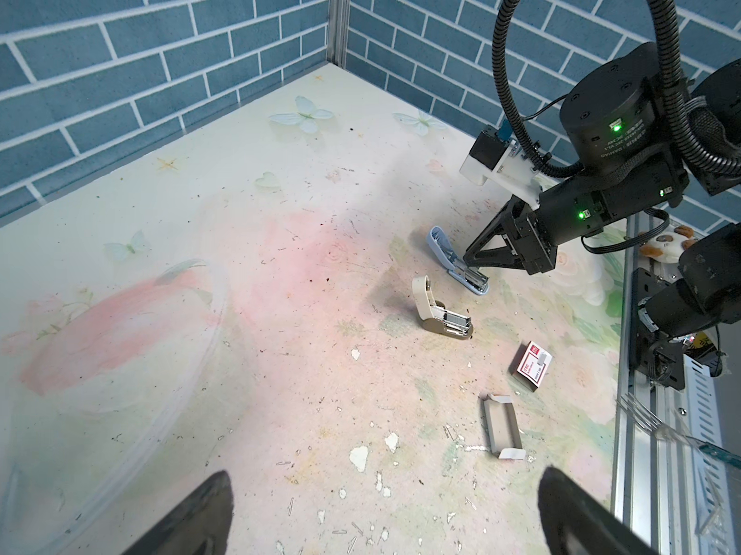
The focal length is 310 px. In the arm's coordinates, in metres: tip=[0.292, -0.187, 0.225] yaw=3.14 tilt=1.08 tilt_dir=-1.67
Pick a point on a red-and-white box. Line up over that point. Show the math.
Red-and-white box: at (533, 362)
Where the gripper would land: (332, 518)
Error right in the image ≈ 0.230 m
Error up in the image ≈ 0.147 m
Image right, in the arm's axes = (cos(yaw), sin(yaw)) = (cos(3.14), sin(3.14)) = (-1.000, 0.002)
Image up, in the arm's axes = (-sin(yaw), cos(yaw)) = (-0.002, -1.000)
Move = error right * image right + error up * image up = 0.230 * (-1.000, 0.002) + 0.147 * (-0.002, -1.000) = (-0.230, -0.147) m
New position = tip + move = (0.292, -0.187) + (-0.230, -0.147) = (0.062, -0.334) m
Length of the move = sqrt((-0.230)^2 + (-0.147)^2) = 0.273 m
Lined up before moving (within 0.02 m)? 0.273 >= 0.02, so no
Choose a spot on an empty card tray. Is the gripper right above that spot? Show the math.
Empty card tray: at (502, 426)
Where the gripper would land: (332, 518)
Error right in the image ≈ 0.176 m
Error up in the image ≈ 0.077 m
Image right, in the arm's axes = (cos(yaw), sin(yaw)) = (cos(3.14), sin(3.14)) = (-1.000, 0.002)
Image up, in the arm's axes = (-sin(yaw), cos(yaw)) = (-0.002, -1.000)
Move = error right * image right + error up * image up = 0.176 * (-1.000, 0.002) + 0.077 * (-0.002, -1.000) = (-0.176, -0.077) m
New position = tip + move = (0.292, -0.187) + (-0.176, -0.077) = (0.116, -0.264) m
Length of the move = sqrt((-0.176)^2 + (-0.077)^2) = 0.192 m
Lined up (within 0.02 m)? 0.192 >= 0.02, so no
